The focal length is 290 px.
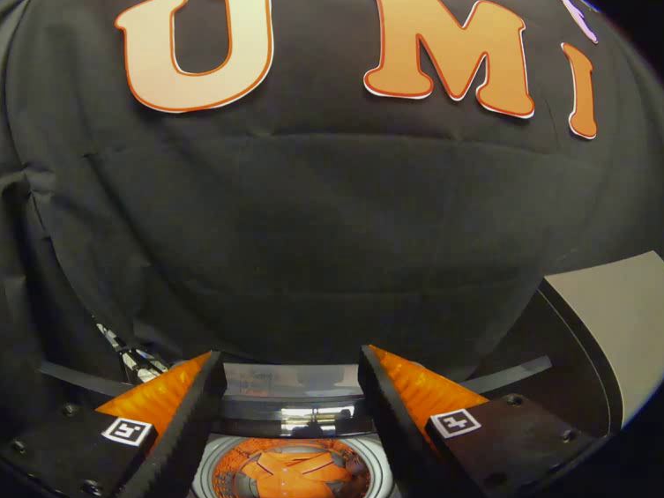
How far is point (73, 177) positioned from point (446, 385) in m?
0.701

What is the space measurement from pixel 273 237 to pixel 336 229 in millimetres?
117

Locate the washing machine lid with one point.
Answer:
(624, 319)

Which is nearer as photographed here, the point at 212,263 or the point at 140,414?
the point at 140,414

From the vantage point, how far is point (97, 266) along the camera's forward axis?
514 millimetres

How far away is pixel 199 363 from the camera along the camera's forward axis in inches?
5.08

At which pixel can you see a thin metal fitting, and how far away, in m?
(130,359), 0.749 m

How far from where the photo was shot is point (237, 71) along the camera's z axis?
14.20 inches

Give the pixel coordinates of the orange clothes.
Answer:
(291,483)

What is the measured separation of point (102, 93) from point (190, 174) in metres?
0.282

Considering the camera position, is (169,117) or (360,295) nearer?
(169,117)

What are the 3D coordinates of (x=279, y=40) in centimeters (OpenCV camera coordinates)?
(-6.4, -37.3, 33.4)

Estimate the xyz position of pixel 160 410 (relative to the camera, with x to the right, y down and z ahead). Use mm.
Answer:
(-63, 74, 81)

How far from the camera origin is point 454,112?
412 millimetres

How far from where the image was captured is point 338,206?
50.0 cm

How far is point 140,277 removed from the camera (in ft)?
1.869

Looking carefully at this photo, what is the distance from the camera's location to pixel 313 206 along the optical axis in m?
0.498

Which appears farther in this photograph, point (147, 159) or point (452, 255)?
point (452, 255)

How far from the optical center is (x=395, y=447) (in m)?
0.083

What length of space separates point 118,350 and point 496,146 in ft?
3.840
